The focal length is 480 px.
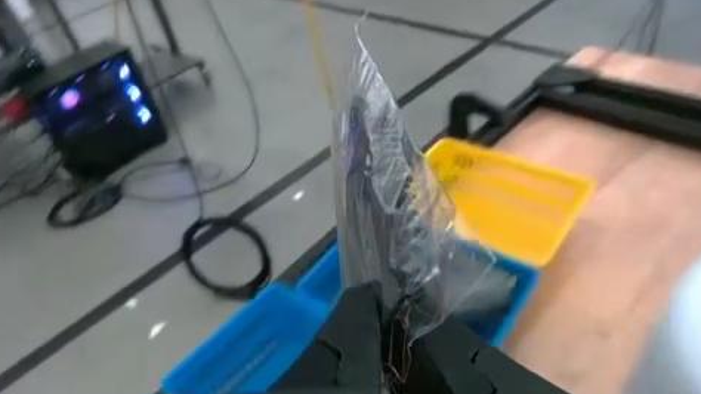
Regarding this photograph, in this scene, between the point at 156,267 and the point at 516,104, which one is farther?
the point at 156,267

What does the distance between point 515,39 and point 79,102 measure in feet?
7.167

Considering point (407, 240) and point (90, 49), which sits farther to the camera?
point (90, 49)

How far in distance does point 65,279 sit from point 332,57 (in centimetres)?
184.2

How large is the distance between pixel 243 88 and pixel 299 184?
102.1cm

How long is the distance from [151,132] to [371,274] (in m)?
2.459

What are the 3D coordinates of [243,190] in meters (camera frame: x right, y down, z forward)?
(-0.442, -0.026, 1.966)

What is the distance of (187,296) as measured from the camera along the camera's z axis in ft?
5.139

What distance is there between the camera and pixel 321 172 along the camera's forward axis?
197.2 cm

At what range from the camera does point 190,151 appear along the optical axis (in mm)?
2273

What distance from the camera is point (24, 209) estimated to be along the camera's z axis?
211.6 centimetres

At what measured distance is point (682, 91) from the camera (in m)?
0.582

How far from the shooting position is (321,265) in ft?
1.250

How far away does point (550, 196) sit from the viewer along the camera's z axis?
0.433 metres

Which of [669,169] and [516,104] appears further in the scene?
[516,104]

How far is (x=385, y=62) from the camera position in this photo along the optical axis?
2.643 meters

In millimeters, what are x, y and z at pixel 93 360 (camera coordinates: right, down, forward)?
(-790, 503, 1430)

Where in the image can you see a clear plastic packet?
(380, 197)
